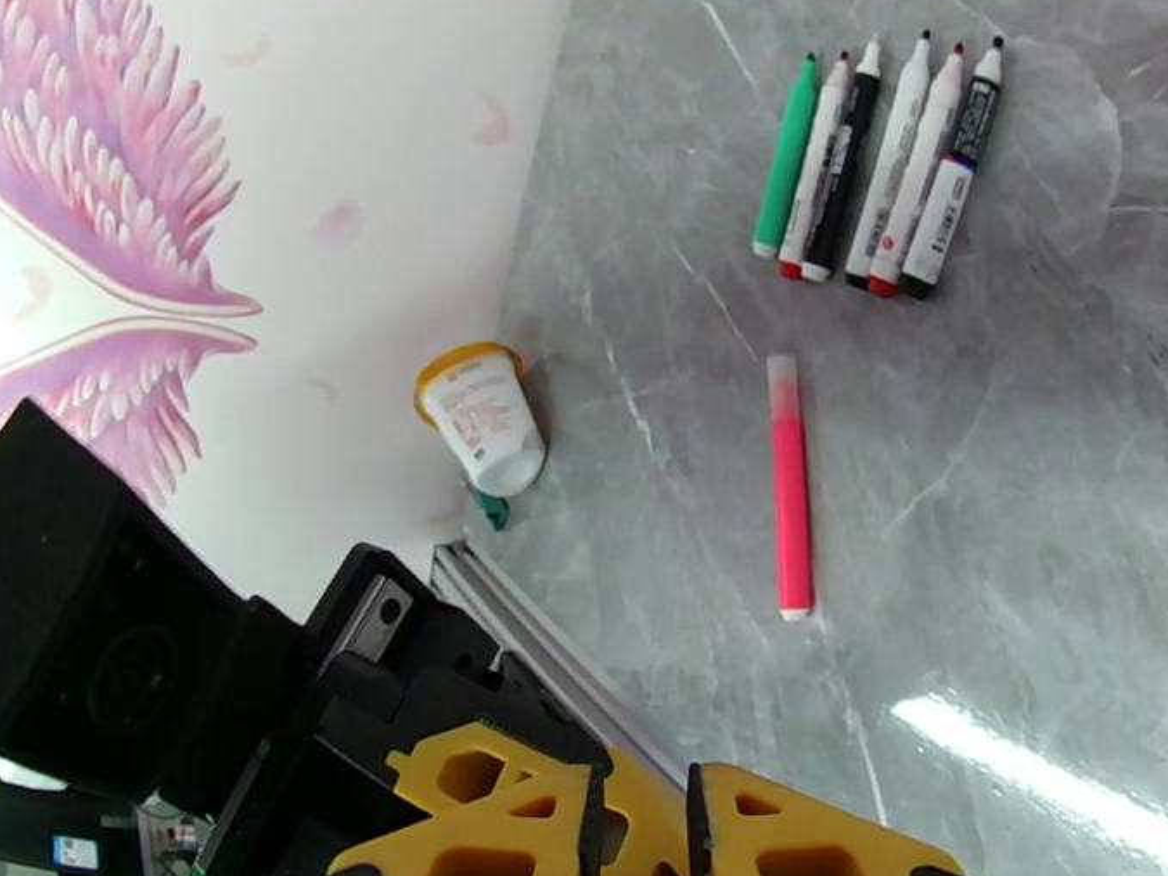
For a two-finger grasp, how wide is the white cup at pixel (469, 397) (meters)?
0.073
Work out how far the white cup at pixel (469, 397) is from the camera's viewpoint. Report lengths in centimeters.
57.5
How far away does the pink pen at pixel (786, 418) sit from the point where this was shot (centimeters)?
36.3
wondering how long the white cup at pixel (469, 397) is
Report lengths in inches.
4.9
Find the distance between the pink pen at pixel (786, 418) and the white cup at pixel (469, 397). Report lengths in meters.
0.298
